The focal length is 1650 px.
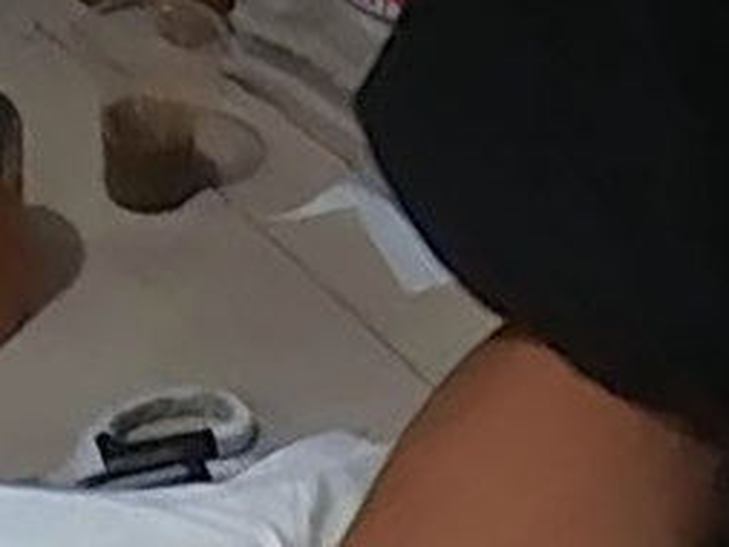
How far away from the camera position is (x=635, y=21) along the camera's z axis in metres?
0.36

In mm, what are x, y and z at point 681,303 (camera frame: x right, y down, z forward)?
(72, 7, 379)

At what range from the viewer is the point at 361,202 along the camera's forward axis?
799mm

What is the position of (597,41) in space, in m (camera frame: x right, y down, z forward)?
(0.052, -0.052, 0.367)

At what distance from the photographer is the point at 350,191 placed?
80.0cm

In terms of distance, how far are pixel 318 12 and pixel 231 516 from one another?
451mm

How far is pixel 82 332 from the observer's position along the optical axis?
746 millimetres

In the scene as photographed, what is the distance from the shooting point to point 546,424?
0.39 meters

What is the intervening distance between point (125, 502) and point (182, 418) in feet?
0.83

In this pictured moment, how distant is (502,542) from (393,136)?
102mm

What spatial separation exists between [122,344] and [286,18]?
7.57 inches

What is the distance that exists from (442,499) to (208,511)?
6.9 cm

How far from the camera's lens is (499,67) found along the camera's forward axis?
37.9 centimetres

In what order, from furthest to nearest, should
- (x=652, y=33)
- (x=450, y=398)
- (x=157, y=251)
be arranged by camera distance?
1. (x=157, y=251)
2. (x=450, y=398)
3. (x=652, y=33)

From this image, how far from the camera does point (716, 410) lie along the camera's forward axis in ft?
1.25

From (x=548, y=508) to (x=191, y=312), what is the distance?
0.42 m

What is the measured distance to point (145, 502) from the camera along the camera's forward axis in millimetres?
419

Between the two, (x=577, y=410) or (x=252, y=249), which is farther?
(x=252, y=249)

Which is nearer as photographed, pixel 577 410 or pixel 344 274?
pixel 577 410

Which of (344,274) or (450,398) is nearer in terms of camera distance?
(450,398)

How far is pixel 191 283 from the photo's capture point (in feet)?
2.55

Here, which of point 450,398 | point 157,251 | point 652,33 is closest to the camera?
point 652,33

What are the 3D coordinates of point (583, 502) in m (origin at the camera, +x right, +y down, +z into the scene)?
(0.049, 0.051, 0.378)
